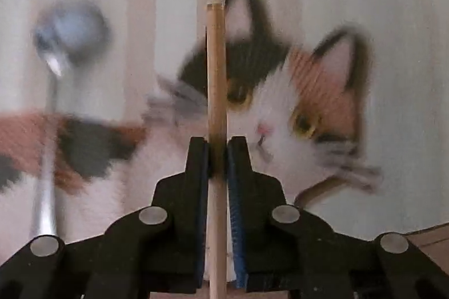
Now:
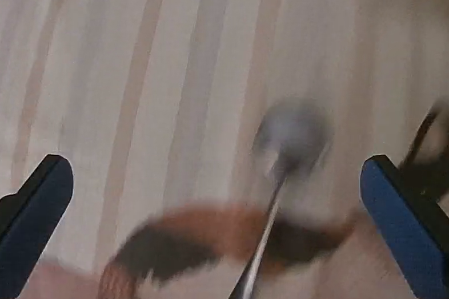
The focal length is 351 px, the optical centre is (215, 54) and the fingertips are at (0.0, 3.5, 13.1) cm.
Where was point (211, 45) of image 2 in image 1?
out of view
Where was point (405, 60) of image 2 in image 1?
out of view
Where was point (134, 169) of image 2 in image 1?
out of view
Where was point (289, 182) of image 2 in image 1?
[74, 78]
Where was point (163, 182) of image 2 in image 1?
out of view
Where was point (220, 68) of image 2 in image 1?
out of view
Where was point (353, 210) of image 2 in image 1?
[148, 103]
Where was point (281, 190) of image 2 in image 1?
[65, 86]
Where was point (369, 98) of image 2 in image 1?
out of view
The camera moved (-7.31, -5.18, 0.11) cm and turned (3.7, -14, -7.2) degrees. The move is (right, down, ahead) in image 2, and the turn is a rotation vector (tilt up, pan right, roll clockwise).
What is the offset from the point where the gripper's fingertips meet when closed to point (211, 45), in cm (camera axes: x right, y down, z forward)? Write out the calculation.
In image 1: out of view, so can't triangulate
Depth: about 21.0 cm
Right of the camera = (x - centre x) * depth / focal length = (211 - 215) * 21.0 / 351 = -0.2 cm
Down from the camera = (y - centre y) * depth / focal length = (45 - 54) * 21.0 / 351 = -0.5 cm
From the fingertips = (right, down, depth) - fingertips = (-0.2, -0.5, 21.0) - (0.0, 3.5, 13.1) = (-0.2, -4.0, 7.9) cm
Between the fingers? no
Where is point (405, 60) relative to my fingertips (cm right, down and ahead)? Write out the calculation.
In image 1: out of view, so can't triangulate
Depth: about 18.9 cm
Right of the camera: about 11.4 cm
Down from the camera: about 0.4 cm
From the fingertips = (right, down, depth) - fingertips = (11.4, 0.4, 18.9) - (0.0, 3.5, 13.1) = (11.4, -3.1, 5.8) cm
Between the fingers? no
